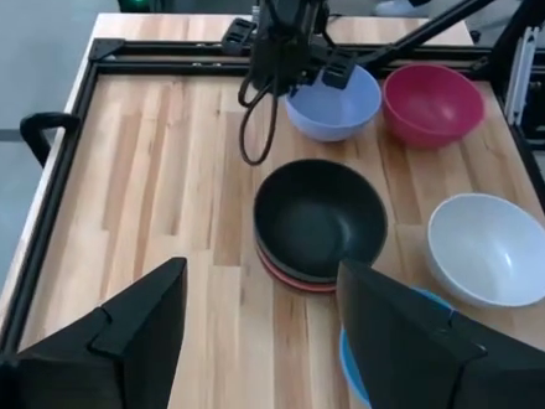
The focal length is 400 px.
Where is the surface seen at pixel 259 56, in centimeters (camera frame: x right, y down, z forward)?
(-1.6, -17.3, 47.2)

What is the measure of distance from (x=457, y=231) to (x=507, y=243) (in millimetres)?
62

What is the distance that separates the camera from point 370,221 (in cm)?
49.5

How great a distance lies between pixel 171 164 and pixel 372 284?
0.59m

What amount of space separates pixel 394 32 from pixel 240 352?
68.3cm

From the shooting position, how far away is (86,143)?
653 millimetres

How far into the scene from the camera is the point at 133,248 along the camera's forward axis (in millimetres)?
557

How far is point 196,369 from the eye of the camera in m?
0.48

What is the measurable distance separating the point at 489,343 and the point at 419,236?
0.57 meters

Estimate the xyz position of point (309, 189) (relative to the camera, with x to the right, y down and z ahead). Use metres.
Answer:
(0.045, -0.020, 0.522)

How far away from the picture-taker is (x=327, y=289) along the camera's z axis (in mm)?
460

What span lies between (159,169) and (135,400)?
0.60 meters

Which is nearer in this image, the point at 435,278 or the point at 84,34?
the point at 435,278

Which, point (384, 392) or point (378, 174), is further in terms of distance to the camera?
point (378, 174)

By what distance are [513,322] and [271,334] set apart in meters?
0.31

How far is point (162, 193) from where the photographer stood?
2.001 feet

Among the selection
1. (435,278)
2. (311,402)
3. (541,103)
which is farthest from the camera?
(541,103)

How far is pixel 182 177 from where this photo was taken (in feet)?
2.06

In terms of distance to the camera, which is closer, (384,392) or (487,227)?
(384,392)

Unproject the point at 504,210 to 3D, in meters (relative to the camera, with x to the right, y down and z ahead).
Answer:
(0.303, 0.008, 0.556)

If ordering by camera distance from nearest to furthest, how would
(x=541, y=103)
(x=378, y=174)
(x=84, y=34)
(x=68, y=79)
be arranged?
1. (x=378, y=174)
2. (x=541, y=103)
3. (x=68, y=79)
4. (x=84, y=34)

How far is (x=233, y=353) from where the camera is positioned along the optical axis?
49.3 cm

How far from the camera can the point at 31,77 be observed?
1.95 metres
